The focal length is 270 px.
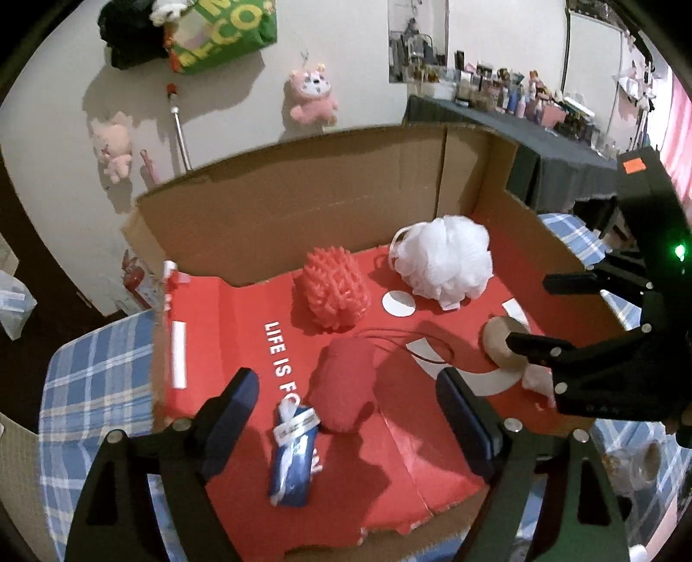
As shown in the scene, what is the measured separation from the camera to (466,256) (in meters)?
0.209

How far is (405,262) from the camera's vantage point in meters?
0.228

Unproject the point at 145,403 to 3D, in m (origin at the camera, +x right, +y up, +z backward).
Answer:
(-0.196, -0.101, -0.190)

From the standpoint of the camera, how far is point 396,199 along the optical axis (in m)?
0.253

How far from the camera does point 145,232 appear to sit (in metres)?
0.170

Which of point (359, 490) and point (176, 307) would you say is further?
point (176, 307)

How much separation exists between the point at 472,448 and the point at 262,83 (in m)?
1.076

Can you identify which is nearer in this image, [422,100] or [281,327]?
[281,327]

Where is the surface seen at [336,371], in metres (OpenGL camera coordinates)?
(-0.007, -0.049, -0.178)

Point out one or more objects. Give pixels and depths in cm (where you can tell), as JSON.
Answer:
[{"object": "coral spiky sponge", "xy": [333, 290], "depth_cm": 19.3}, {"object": "white mesh bath pouf", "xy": [443, 256]}, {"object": "red plush pouch", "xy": [346, 385], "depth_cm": 17.2}, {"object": "blue plaid cloth", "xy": [100, 380]}, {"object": "opened cardboard box", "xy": [277, 206], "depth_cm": 21.5}, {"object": "tan round puff", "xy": [501, 341]}]

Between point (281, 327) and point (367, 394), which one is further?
point (281, 327)

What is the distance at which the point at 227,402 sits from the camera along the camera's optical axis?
0.084 metres

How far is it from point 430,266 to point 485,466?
0.172 m

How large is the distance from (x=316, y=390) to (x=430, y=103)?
1073 mm

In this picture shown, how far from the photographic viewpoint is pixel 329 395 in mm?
171

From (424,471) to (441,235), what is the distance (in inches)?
7.37

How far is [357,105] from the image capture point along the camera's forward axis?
0.856 m

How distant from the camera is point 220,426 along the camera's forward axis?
7.4 centimetres
